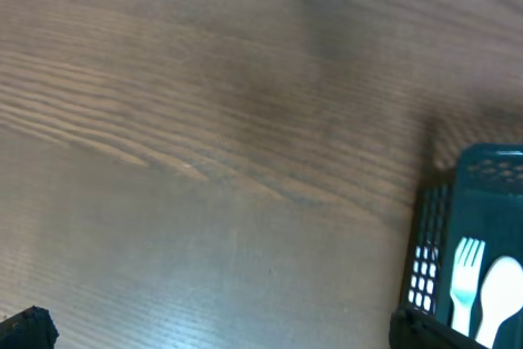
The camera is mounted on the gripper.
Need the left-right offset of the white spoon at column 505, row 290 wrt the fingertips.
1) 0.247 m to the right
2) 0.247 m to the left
1
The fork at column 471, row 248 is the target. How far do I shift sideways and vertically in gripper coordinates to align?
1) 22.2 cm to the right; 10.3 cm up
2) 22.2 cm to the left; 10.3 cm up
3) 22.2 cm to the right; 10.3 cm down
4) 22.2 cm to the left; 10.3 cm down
3
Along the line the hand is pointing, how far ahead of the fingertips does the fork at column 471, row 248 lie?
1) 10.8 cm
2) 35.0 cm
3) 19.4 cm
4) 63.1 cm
3
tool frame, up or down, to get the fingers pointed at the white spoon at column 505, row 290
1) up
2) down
2
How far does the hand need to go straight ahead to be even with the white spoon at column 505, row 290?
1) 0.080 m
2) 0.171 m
2
